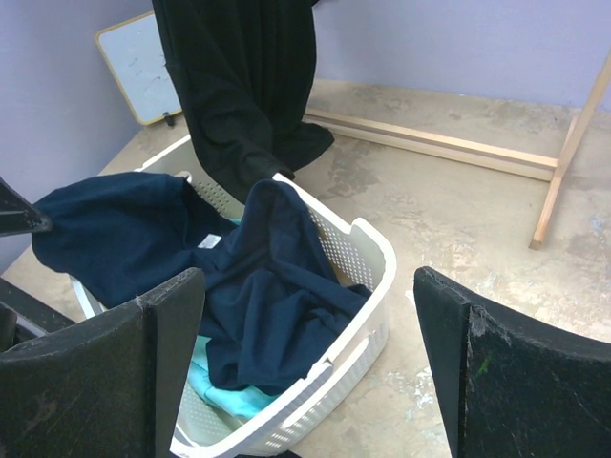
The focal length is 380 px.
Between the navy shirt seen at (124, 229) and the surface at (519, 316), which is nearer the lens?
Between the surface at (519, 316) and the navy shirt seen at (124, 229), the one closer to the camera is the surface at (519, 316).
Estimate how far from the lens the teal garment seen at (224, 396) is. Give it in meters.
The distance between the lens and the teal garment seen at (224, 396) is 0.44 m.
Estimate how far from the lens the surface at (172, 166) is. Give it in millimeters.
From the lens, the surface at (172, 166) is about 530 mm away.
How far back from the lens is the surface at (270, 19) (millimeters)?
Measured from the camera, the surface at (270, 19) is 583 mm away.
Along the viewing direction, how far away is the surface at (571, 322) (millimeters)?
The z-distance from the camera to the surface at (571, 322) is 465 mm.
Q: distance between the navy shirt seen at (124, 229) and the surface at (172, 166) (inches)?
The navy shirt seen at (124, 229) and the surface at (172, 166) sit about 5 in from each other.
